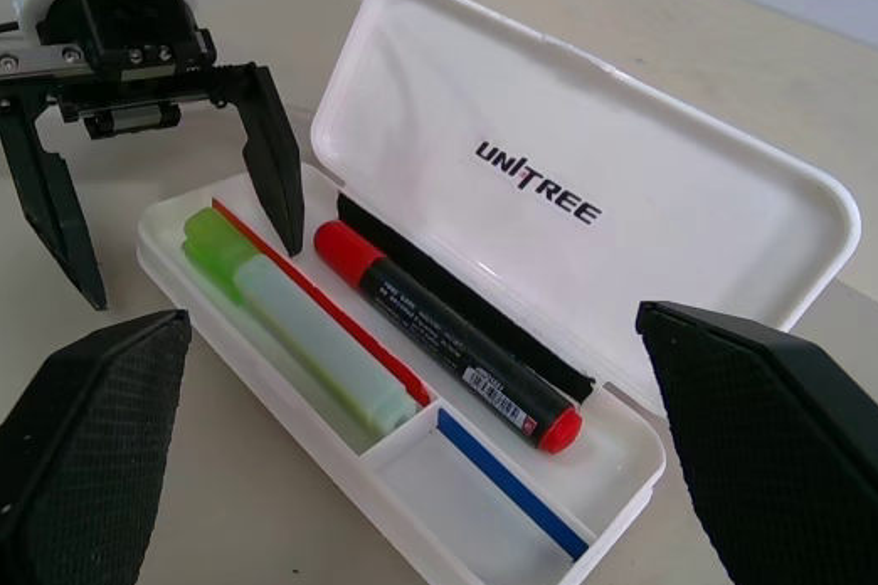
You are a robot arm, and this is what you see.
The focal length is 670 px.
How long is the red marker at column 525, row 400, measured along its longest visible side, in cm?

12.3 cm.

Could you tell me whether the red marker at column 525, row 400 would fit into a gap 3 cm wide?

Yes.

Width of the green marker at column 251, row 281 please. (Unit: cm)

1.8 cm.

